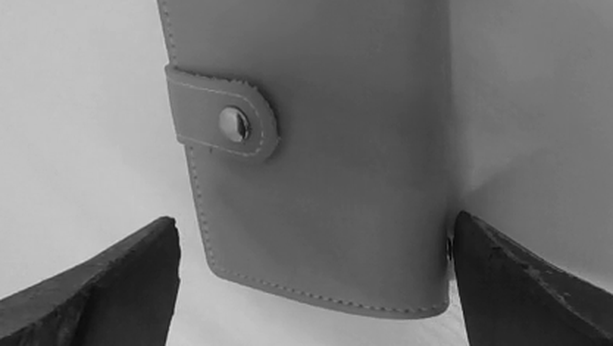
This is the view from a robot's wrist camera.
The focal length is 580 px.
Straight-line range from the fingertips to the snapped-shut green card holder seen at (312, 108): 3.2 centimetres.
